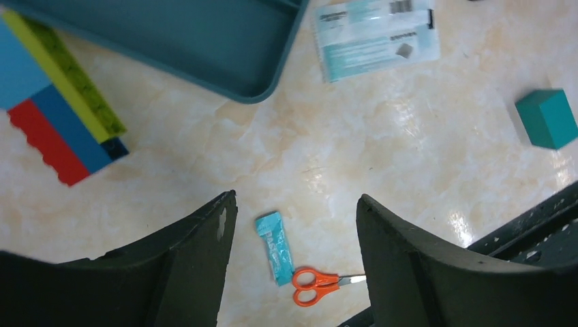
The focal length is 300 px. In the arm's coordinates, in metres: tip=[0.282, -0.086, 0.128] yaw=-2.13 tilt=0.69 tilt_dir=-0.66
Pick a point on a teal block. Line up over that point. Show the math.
Teal block: pixel (544, 110)
Going straight down, the gripper lands at: (282, 161)
Gap right in the picture: about 0.227 m
Gap up in the picture: about 0.046 m
Picture right, in the arm's axes = (cos(yaw), sin(yaw)) = (cos(-2.13), sin(-2.13)) = (-0.531, -0.848)
Picture up, in the arm's axes = (-sin(yaw), cos(yaw)) = (0.848, -0.531)
Move = gap right * picture right + gap up * picture up = 0.227 * (-0.531, -0.848) + 0.046 * (0.848, -0.531) = (-0.082, -0.217) m
Target = tip + move = (0.282, -0.086) + (-0.082, -0.217) = (0.200, -0.303) m
Distance to move = sqrt((-0.082)^2 + (-0.217)^2) = 0.232 m
Lined up before moving (within 0.02 m)? 0.232 >= 0.02, so no
